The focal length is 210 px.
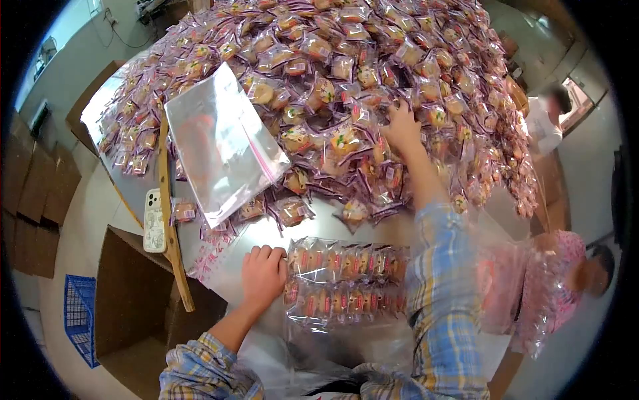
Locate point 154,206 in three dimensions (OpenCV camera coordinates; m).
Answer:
(-0.426, 0.022, 0.420)

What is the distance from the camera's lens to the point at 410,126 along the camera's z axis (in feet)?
1.349

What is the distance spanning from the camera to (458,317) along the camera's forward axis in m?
0.175

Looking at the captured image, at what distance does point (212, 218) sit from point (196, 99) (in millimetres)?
330

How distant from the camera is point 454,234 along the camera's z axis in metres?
0.243

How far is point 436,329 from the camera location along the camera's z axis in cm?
17.9

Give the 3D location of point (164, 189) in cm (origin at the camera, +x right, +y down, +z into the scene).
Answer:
(-38.6, -2.2, 42.2)

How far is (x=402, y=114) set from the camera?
42.2 cm

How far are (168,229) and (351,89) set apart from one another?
55.0 cm

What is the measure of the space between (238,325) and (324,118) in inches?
21.01

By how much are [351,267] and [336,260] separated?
3.7cm

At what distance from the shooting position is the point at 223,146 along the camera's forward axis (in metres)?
0.403

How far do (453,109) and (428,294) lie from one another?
1.596 feet

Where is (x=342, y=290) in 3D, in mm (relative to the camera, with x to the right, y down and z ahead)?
(55, 187, 384)

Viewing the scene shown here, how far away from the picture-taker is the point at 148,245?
15.11 inches

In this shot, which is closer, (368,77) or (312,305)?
(312,305)

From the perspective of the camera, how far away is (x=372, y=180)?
427mm

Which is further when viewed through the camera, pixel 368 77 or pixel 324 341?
pixel 368 77

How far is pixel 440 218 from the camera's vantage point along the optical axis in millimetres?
269

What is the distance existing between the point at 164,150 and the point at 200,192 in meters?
0.204
